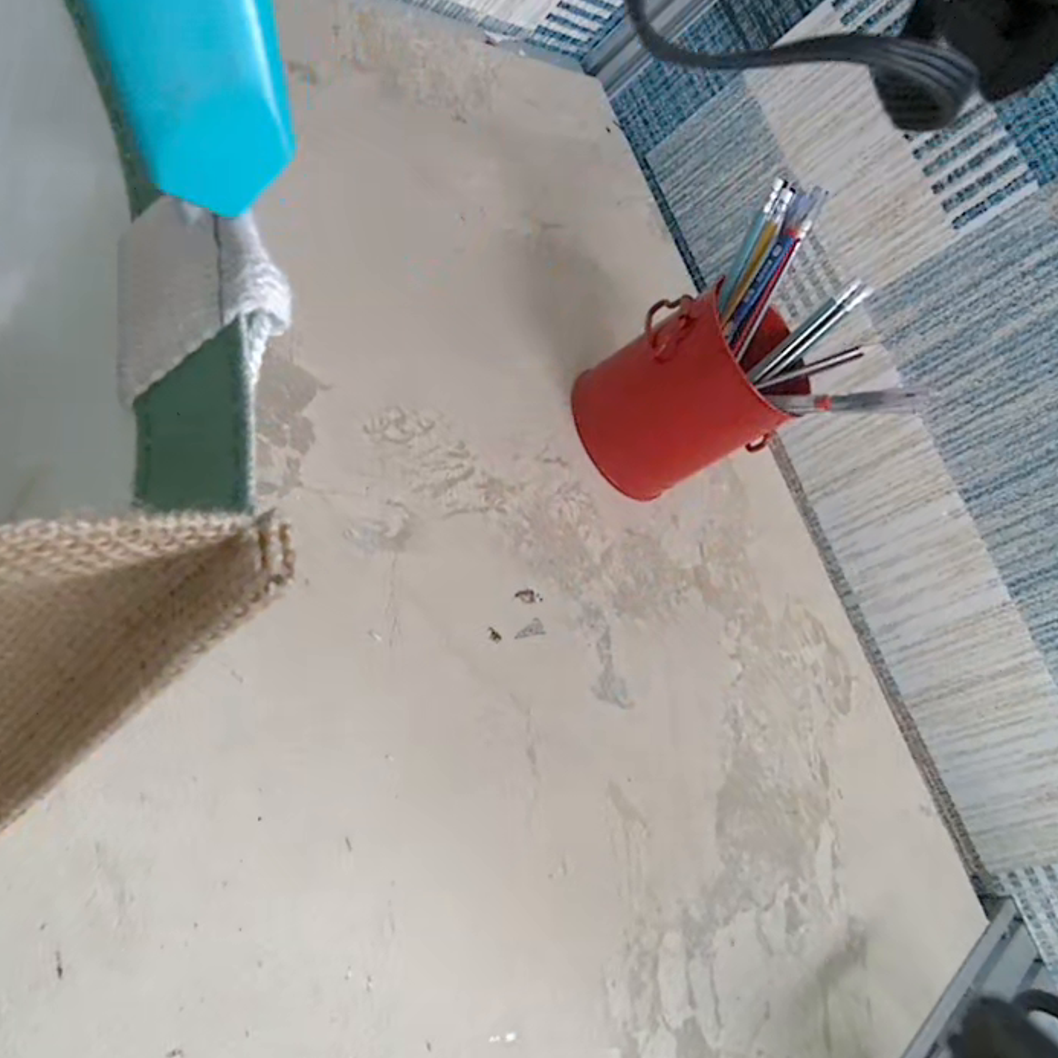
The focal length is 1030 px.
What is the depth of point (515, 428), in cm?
60.8
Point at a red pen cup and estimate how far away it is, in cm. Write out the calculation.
Pixel: (670, 408)
Edge pixels: (586, 452), (737, 356)
Span in pixels = √((737 - 586)² + (452 - 356)²) = 179 px
True span ≈ 10.9 cm
Depth = focal length · true span / span in pixels = 1030 · 10.9 / 179 = 62.7 cm
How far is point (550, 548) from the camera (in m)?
0.587
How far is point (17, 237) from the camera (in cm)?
22.6
